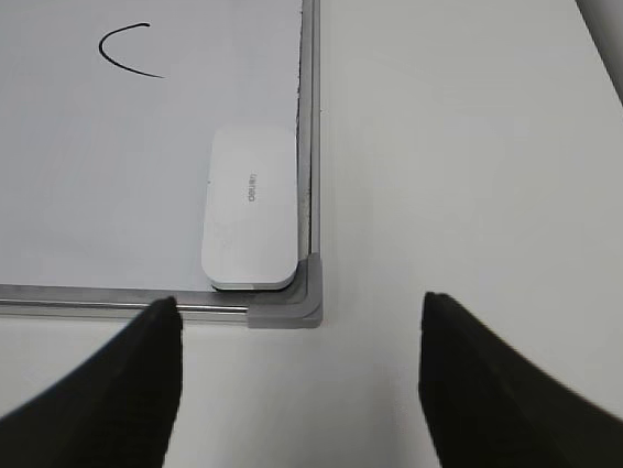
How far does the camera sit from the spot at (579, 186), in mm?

Estimated at 423mm.

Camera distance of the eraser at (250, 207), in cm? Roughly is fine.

It's roughly 38cm from the lens.

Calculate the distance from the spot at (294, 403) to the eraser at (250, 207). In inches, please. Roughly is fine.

Best guess: 5in.

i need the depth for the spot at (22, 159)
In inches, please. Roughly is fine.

It's about 16in away.

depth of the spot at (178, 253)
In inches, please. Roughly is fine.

I'd estimate 14in.

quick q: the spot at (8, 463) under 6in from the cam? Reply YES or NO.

YES.

